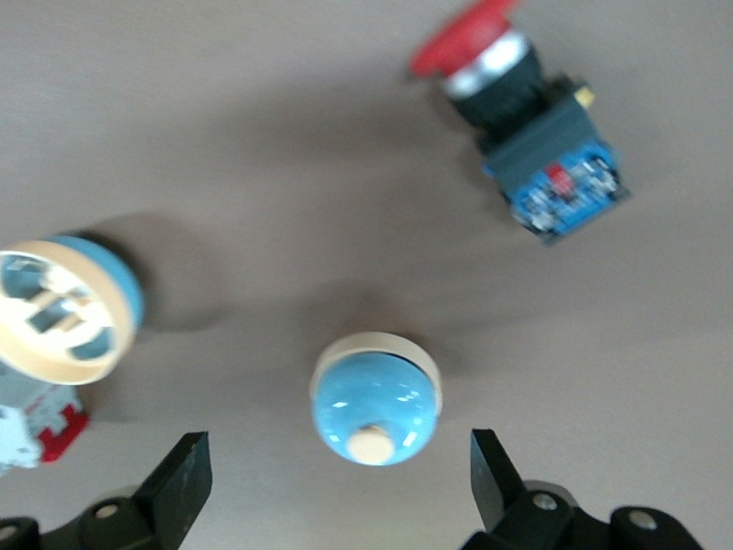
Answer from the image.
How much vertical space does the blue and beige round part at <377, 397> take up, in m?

0.039

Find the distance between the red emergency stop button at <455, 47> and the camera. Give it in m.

0.126

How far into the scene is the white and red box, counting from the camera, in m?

0.230

